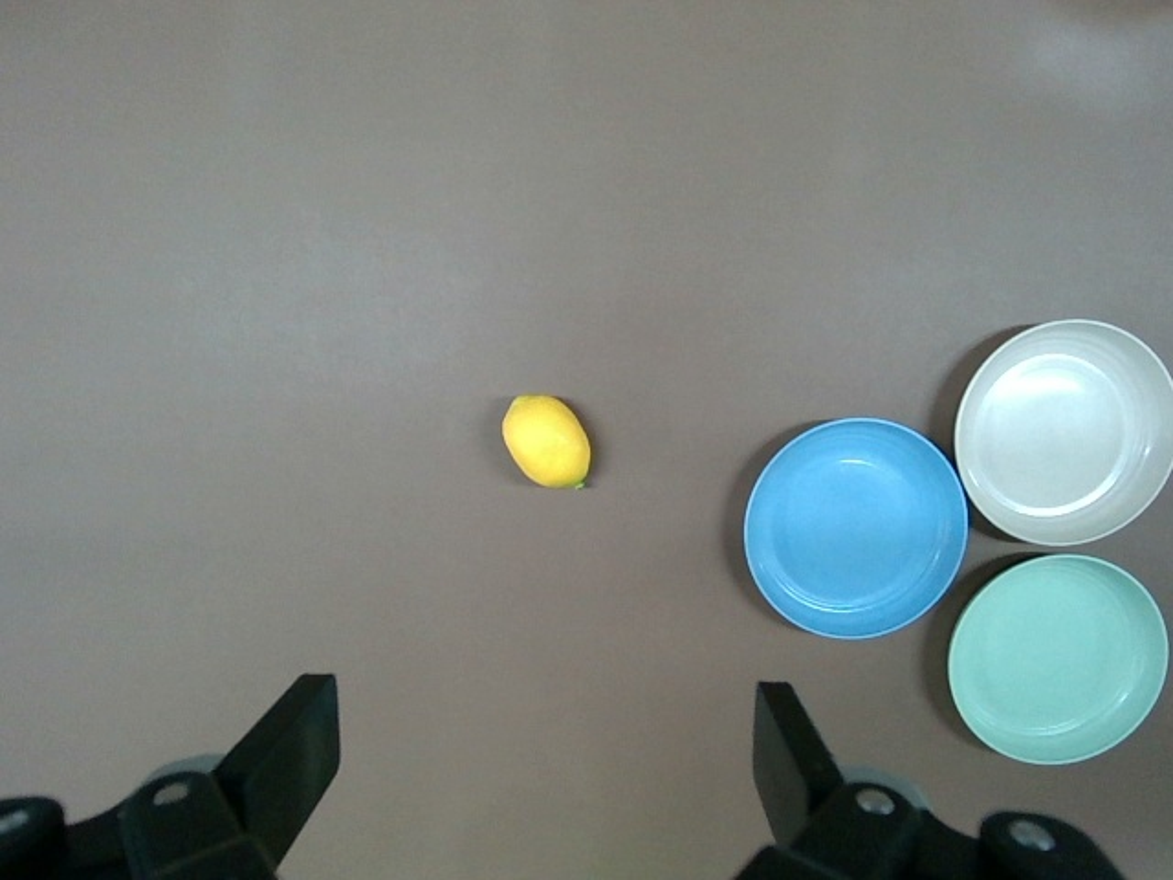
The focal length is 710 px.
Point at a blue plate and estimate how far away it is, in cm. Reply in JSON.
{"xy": [856, 517], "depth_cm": 63.3}
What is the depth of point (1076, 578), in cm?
61.8
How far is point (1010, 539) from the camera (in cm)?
63.7
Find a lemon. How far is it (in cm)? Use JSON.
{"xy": [547, 444], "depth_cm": 57.9}
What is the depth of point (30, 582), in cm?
64.7
